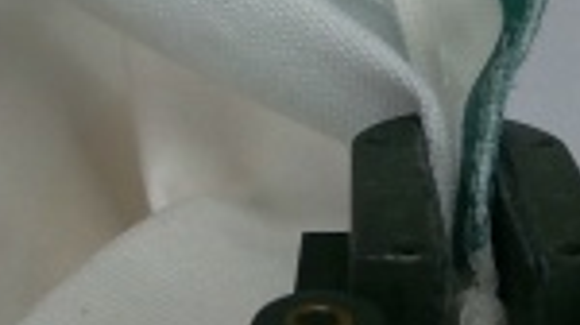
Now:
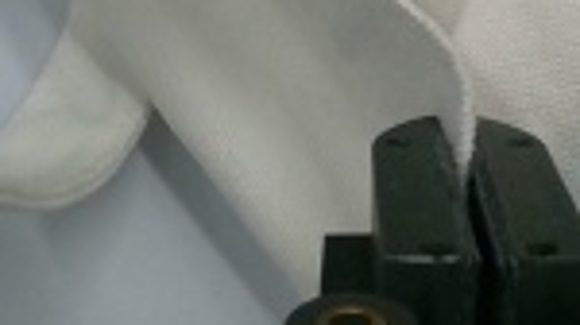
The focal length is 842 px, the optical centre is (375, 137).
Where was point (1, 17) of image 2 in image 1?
out of view
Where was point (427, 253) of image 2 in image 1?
on the gripper
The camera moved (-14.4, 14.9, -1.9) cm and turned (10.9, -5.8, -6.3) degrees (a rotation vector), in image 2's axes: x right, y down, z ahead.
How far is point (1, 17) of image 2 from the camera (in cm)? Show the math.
Same point in image 1: out of view, so can't triangulate
Depth by eye ≈ 16.0 cm
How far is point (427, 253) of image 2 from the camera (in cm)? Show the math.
Same point in image 1: it moves with the camera, so can't triangulate
Depth by eye ≈ 7.9 cm
